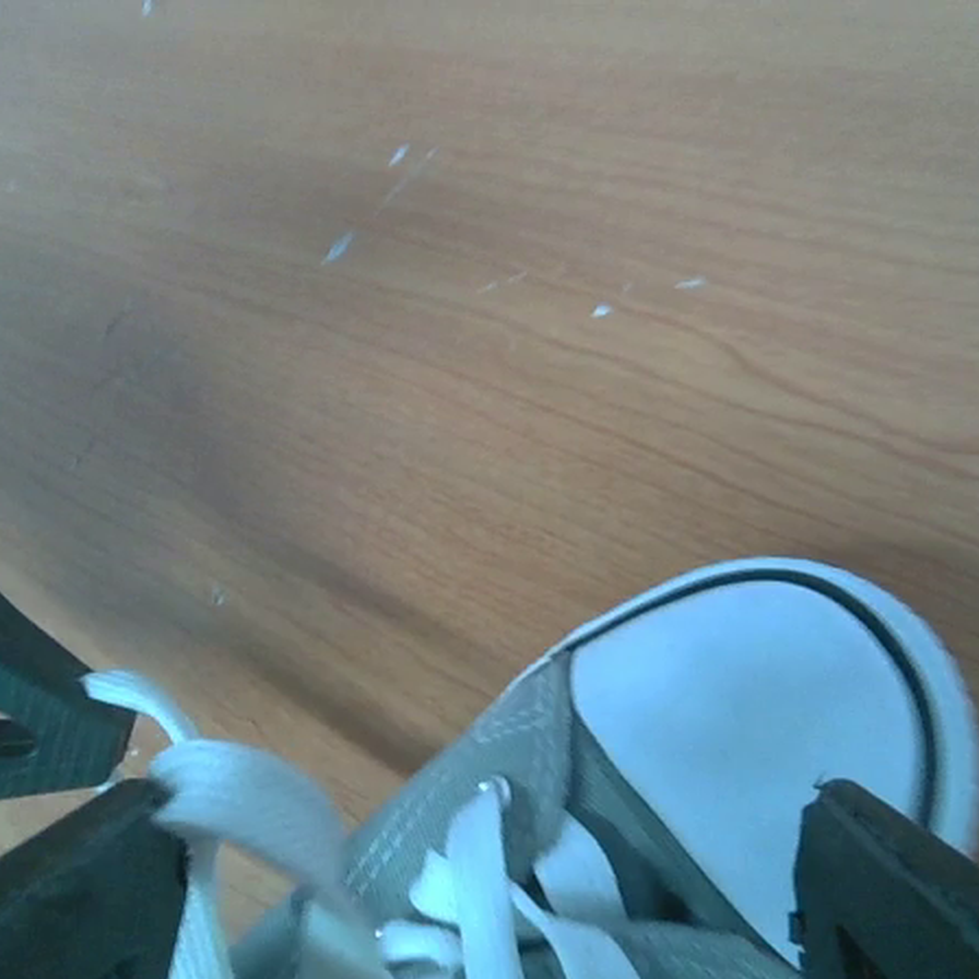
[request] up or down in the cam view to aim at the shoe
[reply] down
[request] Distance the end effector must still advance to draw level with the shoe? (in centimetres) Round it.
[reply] ~3 cm
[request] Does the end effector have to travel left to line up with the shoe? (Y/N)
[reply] N
